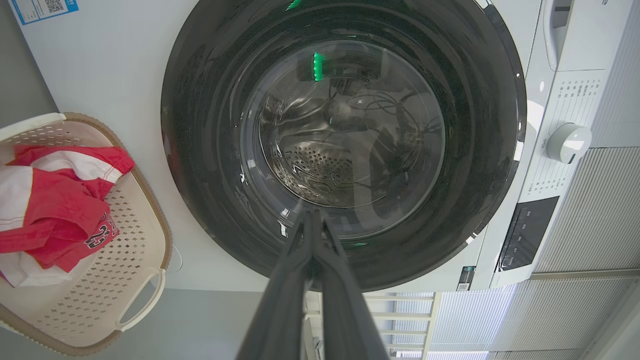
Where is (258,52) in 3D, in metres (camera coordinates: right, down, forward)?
(-0.069, -0.139, 0.275)

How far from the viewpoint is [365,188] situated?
384 mm

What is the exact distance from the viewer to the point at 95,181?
0.998 feet

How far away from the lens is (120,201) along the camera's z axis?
392mm

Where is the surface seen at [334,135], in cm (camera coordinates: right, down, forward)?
(2.1, -5.6, 35.9)

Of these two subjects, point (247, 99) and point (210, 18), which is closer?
point (210, 18)

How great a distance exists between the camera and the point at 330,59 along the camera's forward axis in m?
0.302

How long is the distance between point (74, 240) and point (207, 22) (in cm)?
29.1

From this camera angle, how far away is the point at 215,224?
367mm

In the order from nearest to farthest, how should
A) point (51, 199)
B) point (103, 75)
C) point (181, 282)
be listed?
point (51, 199) → point (103, 75) → point (181, 282)

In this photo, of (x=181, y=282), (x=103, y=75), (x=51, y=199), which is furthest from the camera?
(x=181, y=282)

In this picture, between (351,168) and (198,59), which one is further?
(351,168)

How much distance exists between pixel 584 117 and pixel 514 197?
133mm

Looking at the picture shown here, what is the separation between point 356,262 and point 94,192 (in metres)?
0.379

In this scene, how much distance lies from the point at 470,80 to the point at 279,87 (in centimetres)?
22.8

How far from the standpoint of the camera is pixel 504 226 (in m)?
0.377

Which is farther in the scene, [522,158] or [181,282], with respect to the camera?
[181,282]

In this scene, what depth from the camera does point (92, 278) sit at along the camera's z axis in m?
0.381

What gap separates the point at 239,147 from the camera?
1.174ft

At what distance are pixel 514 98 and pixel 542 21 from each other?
0.092 m

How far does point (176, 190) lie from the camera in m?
0.398

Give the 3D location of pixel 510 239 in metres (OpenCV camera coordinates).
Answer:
(0.312, 0.107, 0.392)

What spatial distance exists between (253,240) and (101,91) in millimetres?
306
